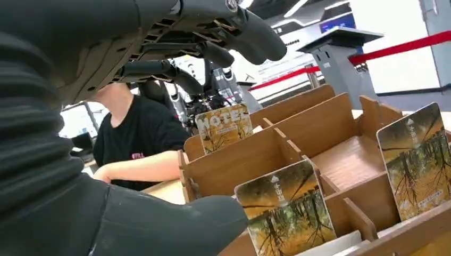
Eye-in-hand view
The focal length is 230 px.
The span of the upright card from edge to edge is 0.037m.
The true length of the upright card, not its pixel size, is 0.054m.
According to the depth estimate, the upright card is 0.234m from the camera.
